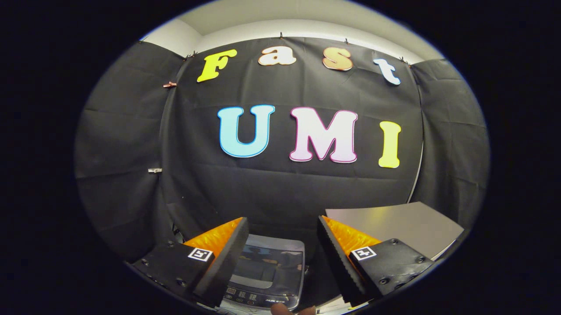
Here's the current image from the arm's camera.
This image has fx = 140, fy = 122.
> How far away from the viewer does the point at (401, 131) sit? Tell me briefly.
62.7 centimeters from the camera.
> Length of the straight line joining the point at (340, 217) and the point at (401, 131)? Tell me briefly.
Close to 73.0 centimeters.
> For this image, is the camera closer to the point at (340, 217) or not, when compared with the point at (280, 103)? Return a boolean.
True
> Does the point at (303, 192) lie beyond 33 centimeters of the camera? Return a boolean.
True
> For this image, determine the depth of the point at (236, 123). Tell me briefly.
I'd say 72.5 centimeters.
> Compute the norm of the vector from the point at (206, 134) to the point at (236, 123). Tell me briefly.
About 20.9 centimeters apart.
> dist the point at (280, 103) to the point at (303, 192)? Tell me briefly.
Just about 55.6 centimeters.
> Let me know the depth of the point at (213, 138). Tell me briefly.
Looks like 74.5 centimeters.
